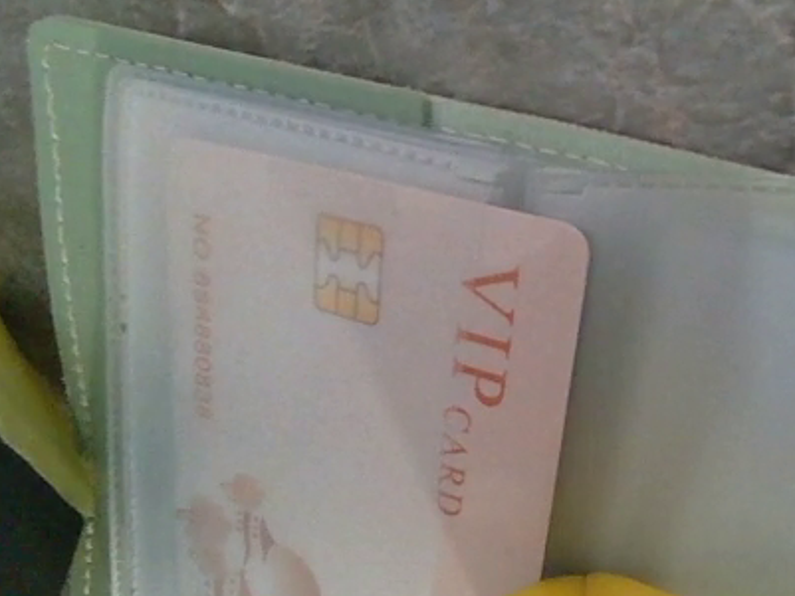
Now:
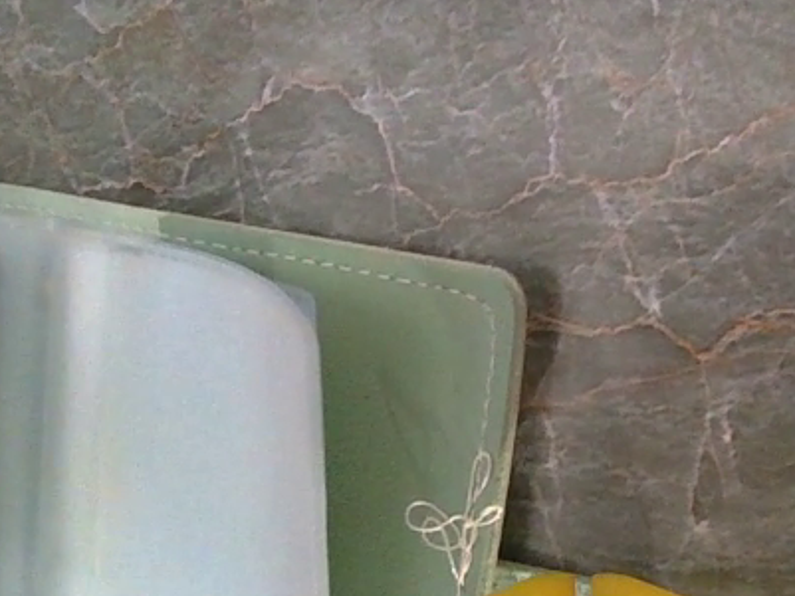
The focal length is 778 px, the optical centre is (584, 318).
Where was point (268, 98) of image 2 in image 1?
out of view
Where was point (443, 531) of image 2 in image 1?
out of view
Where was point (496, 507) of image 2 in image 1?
out of view
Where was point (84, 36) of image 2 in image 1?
out of view
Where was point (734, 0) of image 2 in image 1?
out of view
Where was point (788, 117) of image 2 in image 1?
out of view
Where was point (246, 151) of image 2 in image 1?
out of view
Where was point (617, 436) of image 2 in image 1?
out of view
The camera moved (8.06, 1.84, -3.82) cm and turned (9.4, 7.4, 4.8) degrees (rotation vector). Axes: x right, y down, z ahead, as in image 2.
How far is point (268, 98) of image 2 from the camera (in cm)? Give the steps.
Match in image 1: out of view, so can't triangulate
Depth by eye ≈ 11.3 cm
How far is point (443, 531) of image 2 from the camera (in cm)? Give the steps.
Match in image 1: out of view, so can't triangulate
Depth by eye ≈ 11.1 cm
